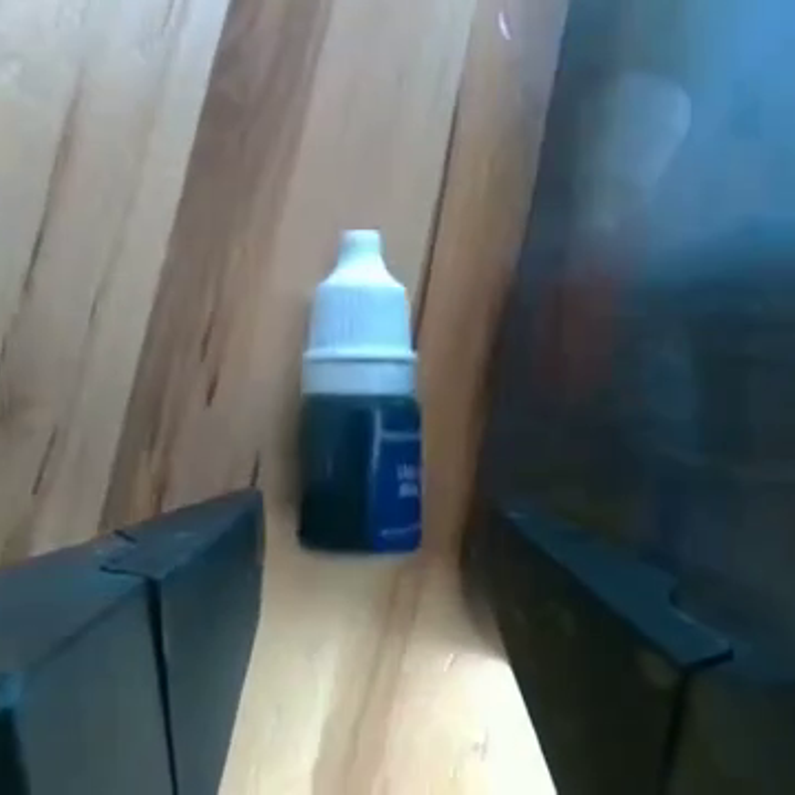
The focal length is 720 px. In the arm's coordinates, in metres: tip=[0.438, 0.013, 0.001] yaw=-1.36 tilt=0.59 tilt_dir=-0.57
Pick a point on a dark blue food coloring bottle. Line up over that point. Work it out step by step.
Dark blue food coloring bottle: at (365, 451)
Going straight down, the gripper lands at: (382, 523)
Gap right in the image: about -0.005 m
Gap up in the image: about 0.011 m
Image right, in the arm's axes = (cos(yaw), sin(yaw)) = (cos(-1.36), sin(-1.36)) = (0.209, -0.978)
Image up, in the arm's axes = (-sin(yaw), cos(yaw)) = (0.978, 0.209)
Move = gap right * image right + gap up * image up = -0.005 * (0.209, -0.978) + 0.011 * (0.978, 0.209) = (0.010, 0.007) m
Goal = tip + move = (0.438, 0.013) + (0.010, 0.007) = (0.448, 0.020) m
Distance to move = sqrt(0.010^2 + 0.007^2) = 0.012 m
Lined up before the move (within 0.02 m)? 0.012 < 0.02, so yes
